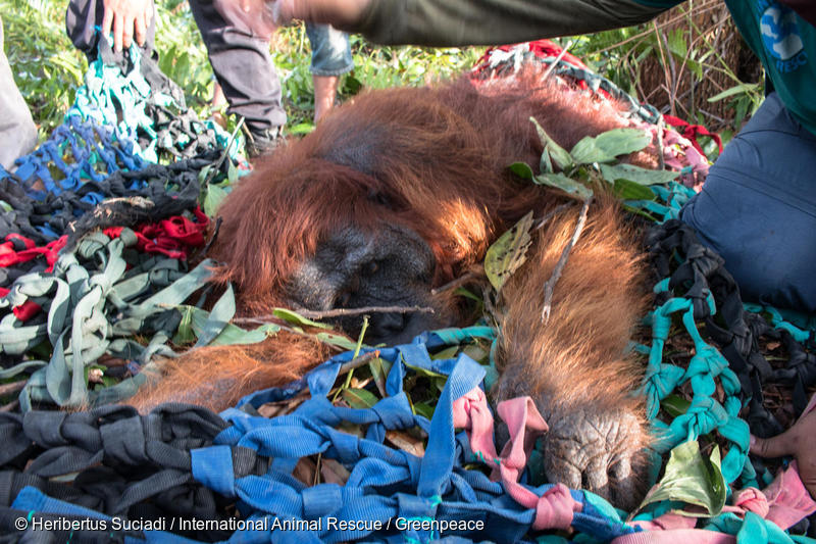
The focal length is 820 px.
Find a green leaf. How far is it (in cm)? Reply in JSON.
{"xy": [224, 336], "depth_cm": 104.4}
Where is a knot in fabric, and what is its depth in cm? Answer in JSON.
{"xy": [556, 508], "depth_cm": 78.5}
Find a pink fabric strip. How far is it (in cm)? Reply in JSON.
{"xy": [514, 453], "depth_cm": 83.9}
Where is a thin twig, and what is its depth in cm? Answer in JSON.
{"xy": [339, 312], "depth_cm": 103.2}
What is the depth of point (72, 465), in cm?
76.9
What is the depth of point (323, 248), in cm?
106.6
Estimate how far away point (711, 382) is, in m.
0.910
